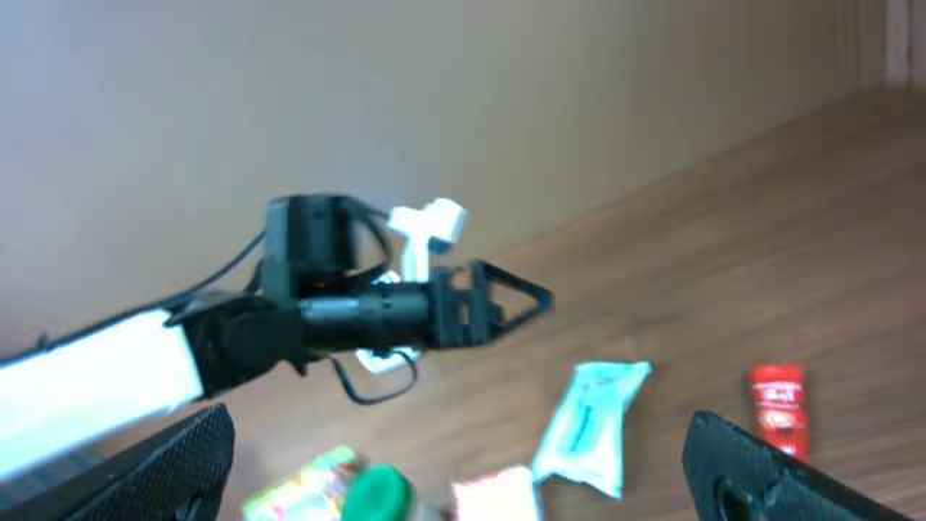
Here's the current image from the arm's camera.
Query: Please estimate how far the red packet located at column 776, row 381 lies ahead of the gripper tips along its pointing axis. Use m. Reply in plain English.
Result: The approach depth from the fingertips to the red packet located at column 776, row 381 is about 0.237 m.
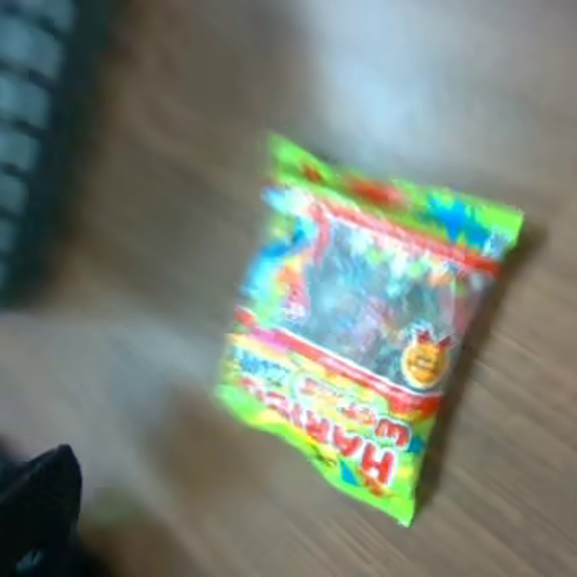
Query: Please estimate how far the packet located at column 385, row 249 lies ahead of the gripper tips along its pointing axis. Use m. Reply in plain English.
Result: The approach depth from the fingertips to the packet located at column 385, row 249 is about 0.171 m.
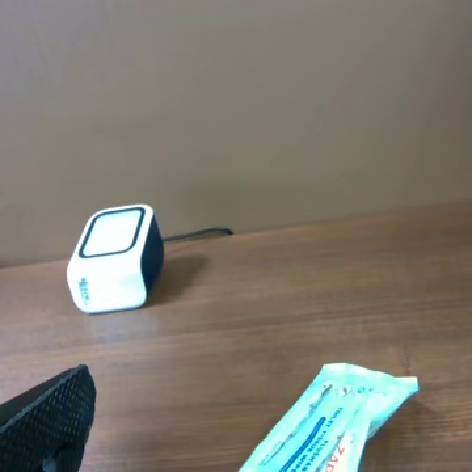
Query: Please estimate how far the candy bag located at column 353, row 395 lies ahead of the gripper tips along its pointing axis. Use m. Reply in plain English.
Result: The approach depth from the fingertips to the candy bag located at column 353, row 395 is about 0.148 m.
